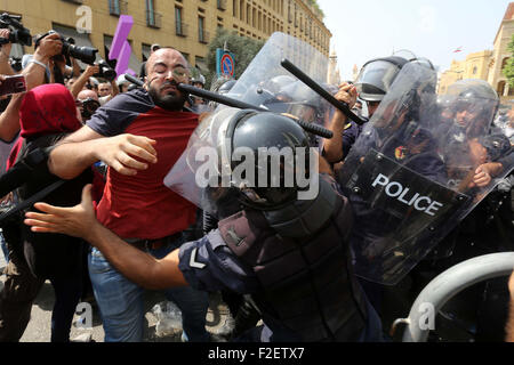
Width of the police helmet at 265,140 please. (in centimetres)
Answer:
Approximately 26.0cm.
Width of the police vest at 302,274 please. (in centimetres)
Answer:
Approximately 47.9cm.
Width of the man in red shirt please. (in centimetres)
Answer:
Approximately 55.6cm.
